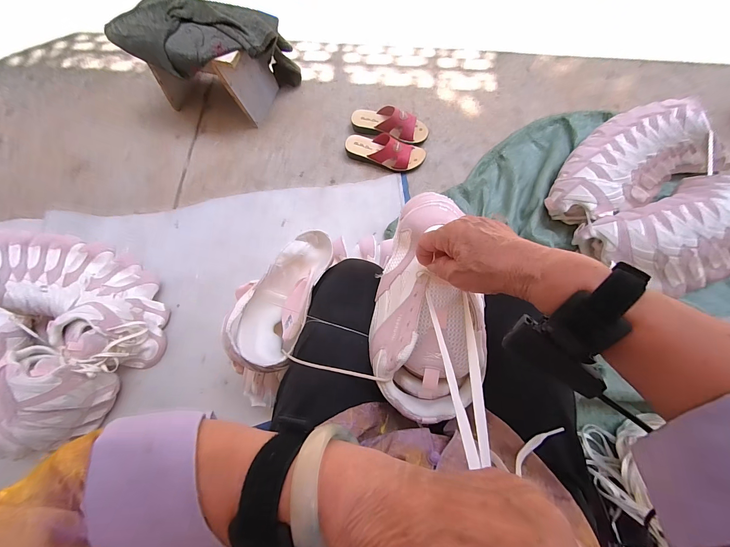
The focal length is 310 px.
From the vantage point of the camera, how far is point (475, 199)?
2.837 ft

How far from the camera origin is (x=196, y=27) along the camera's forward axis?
0.787m

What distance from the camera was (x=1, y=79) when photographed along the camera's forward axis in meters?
1.118

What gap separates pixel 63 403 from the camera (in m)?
0.612

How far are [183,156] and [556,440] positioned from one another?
113.1 cm

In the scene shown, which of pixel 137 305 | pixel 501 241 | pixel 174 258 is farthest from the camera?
pixel 174 258

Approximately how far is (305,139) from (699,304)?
1127 mm

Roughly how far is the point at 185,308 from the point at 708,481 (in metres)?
0.928

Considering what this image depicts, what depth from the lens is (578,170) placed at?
785 mm

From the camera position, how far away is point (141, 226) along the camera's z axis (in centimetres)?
89.1

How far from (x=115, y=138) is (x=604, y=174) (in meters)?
1.387

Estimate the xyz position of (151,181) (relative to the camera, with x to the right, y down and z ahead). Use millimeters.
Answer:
(-642, -277, 946)

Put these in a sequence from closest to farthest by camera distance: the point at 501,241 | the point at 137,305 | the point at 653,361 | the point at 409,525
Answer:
1. the point at 409,525
2. the point at 653,361
3. the point at 501,241
4. the point at 137,305

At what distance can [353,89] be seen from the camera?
39.94 inches

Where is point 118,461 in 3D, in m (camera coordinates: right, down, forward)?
(-0.128, 0.098, 0.163)

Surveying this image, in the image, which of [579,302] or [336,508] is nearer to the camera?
[336,508]

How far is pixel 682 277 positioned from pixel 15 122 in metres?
1.974

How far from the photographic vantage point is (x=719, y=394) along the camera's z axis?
0.163 meters

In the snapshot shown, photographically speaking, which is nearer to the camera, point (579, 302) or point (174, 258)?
point (579, 302)

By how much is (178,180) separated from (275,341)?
2.260ft

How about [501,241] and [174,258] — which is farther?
[174,258]

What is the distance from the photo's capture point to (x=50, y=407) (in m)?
0.605

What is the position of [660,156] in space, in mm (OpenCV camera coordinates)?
(738, -293, 785)
